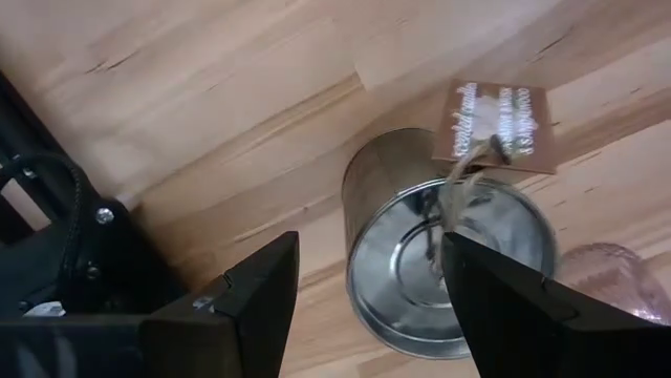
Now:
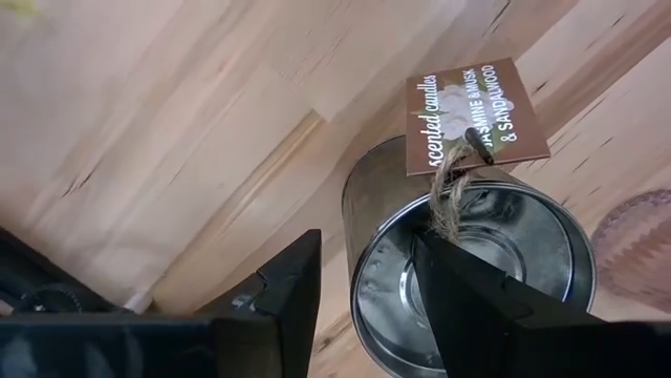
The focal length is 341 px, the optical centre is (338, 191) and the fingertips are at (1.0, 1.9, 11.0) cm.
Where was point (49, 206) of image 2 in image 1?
[68, 78]
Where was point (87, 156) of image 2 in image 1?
[126, 42]
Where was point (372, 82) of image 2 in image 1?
[417, 69]
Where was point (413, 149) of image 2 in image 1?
[442, 138]
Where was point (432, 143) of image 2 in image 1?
[461, 137]
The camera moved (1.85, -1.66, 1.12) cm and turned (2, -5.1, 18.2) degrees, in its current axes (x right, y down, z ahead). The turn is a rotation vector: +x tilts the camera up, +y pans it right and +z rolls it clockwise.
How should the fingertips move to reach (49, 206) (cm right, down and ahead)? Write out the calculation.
Match in image 1: (68, 78)
Lens distortion: small
With the camera's turn undone = (68, 78) rotated by (-2, 5.1, -18.2) degrees = (98, 176)
Parallax in x = 98 - 49 = 49 px
Pixels from centre = 98 - 338 = -240 px
Depth = (focal length * move right - pixels from centre * move ahead) / parallax = (341 * 1.85 - (-240) * 1.12) / 49 = (630.85 - (-268.8)) / 49 = 899.65 / 49 = 18.4 cm
Right of the camera: about -15.8 cm
Down from the camera: about 0.8 cm
Offset = (right, down, depth) - fingertips = (-15.8, 0.8, 18.4) - (1.0, 1.9, 11.0) = (-16.8, -1.1, 7.4) cm
Between the fingers? no
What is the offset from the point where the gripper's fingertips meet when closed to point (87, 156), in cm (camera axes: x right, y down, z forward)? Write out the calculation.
Match in image 1: (126, 42)
Lens distortion: small
With the camera's turn undone = (126, 42) rotated by (-2, 5.1, -18.2) degrees = (136, 127)
Parallax in x = 136 - 87 = 49 px
Pixels from centre = 136 - 338 = -202 px
Depth = (focal length * move right - pixels from centre * move ahead) / parallax = (341 * 1.85 - (-202) * 1.12) / 49 = (630.85 - (-226.24)) / 49 = 857.09 / 49 = 17.5 cm
Right of the camera: about -13.1 cm
Down from the camera: about -1.8 cm
Offset = (right, down, depth) - fingertips = (-13.1, -1.8, 17.5) - (1.0, 1.9, 11.0) = (-14.1, -3.7, 6.5) cm
Between the fingers? no
